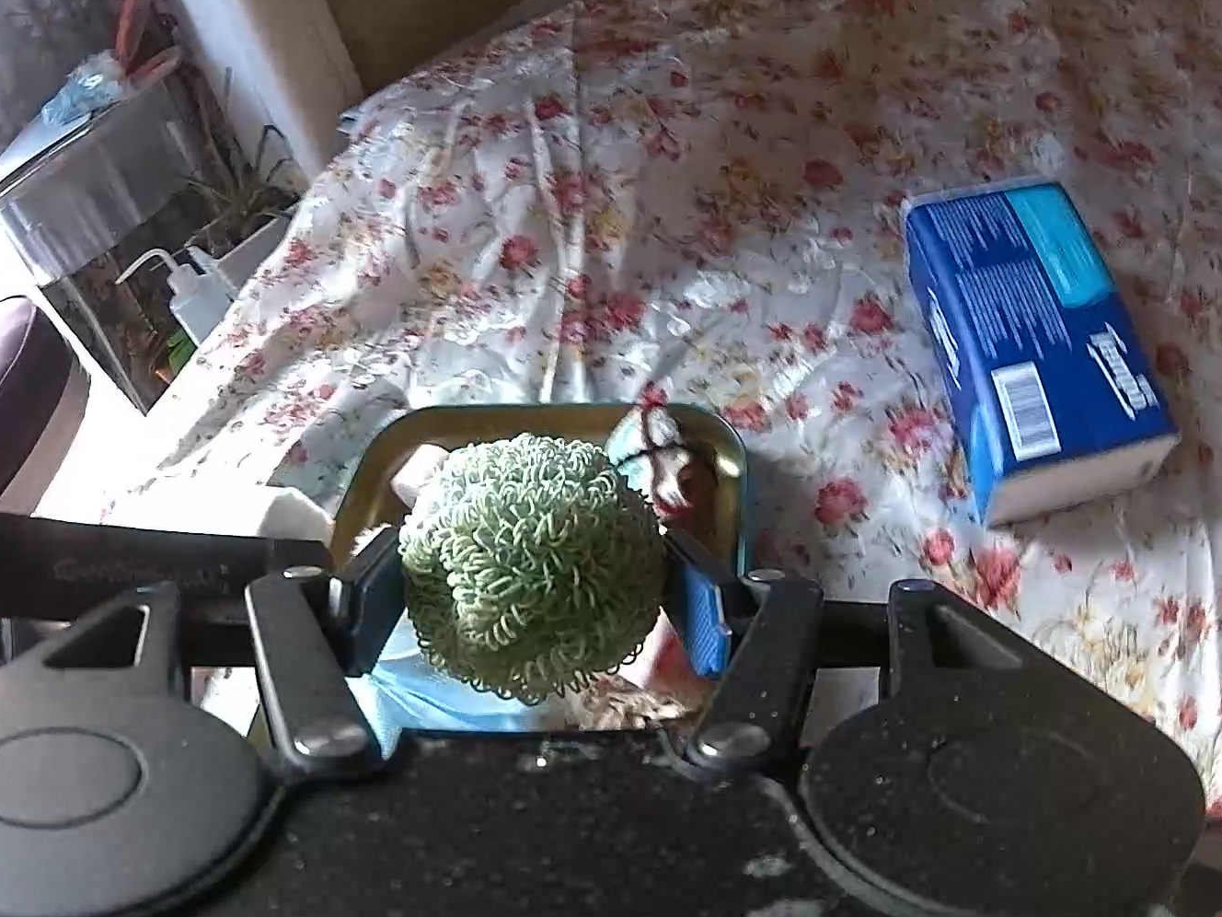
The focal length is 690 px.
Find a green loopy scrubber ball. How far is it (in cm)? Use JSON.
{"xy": [532, 556], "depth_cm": 11.0}
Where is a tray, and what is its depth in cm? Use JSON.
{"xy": [451, 427], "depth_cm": 37.1}
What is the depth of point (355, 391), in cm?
42.6
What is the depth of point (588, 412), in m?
0.339
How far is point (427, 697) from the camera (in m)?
0.236
